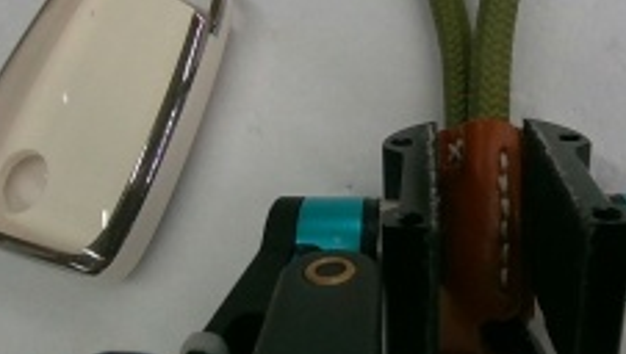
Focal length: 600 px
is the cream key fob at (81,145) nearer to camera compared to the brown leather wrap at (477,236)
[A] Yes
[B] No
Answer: [B] No
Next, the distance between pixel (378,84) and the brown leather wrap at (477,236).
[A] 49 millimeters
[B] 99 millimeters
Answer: [A] 49 millimeters
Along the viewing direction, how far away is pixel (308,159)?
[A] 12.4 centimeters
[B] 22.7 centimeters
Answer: [A] 12.4 centimeters
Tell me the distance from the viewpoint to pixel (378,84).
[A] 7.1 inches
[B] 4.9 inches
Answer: [B] 4.9 inches
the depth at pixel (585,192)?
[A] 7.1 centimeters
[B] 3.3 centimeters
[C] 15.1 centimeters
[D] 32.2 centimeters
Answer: [A] 7.1 centimeters
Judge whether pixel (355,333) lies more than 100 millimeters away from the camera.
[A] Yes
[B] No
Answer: [B] No
